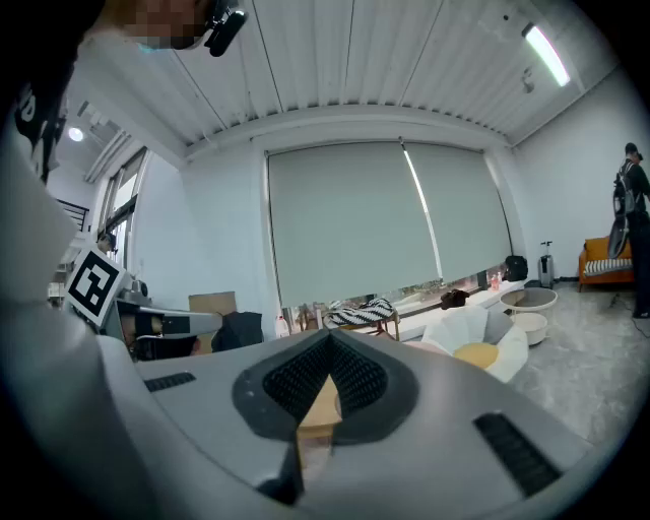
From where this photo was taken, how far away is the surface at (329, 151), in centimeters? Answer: ~164.1 cm
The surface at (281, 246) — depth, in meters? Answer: ~1.524 m
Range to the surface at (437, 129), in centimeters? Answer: ~149.6 cm
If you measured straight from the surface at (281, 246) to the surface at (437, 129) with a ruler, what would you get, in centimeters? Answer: ~257.0 cm
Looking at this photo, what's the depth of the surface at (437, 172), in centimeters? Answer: ~163.0 cm
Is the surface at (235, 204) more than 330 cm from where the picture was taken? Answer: no
